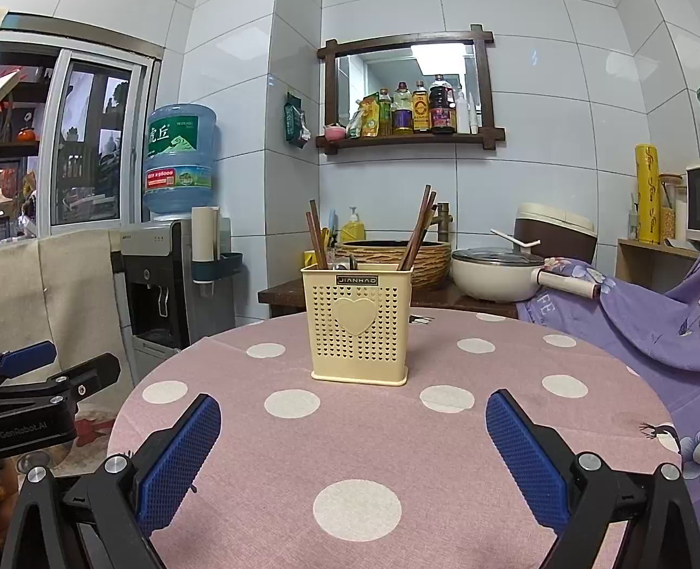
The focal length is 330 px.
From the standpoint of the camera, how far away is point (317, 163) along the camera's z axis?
1389 mm

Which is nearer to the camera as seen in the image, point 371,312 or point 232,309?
point 371,312

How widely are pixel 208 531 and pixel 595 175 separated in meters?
1.478

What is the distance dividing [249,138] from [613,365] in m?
1.205

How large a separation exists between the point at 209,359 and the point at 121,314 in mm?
799

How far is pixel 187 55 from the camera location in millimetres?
1102

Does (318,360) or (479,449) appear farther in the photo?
(318,360)

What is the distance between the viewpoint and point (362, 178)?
134.3cm

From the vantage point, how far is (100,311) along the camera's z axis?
3.048 ft

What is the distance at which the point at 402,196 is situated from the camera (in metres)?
1.299

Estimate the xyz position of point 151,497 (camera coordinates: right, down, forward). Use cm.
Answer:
(-5.1, 5.3, 6.0)

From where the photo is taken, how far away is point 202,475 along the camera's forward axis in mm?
243

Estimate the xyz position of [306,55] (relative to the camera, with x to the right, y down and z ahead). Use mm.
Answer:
(-192, -1001, 1187)

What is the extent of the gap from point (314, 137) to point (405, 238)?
58.5 centimetres

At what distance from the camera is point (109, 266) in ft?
3.165

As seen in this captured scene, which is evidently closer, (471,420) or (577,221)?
(471,420)

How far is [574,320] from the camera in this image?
26.68 inches

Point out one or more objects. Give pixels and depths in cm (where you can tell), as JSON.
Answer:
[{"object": "pink polka-dot tablecloth", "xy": [381, 449], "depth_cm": 29.3}, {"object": "woven basin", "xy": [392, 255]}, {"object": "white pot", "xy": [497, 273], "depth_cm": 79.6}, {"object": "cream perforated utensil holder", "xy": [361, 327], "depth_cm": 42.0}]
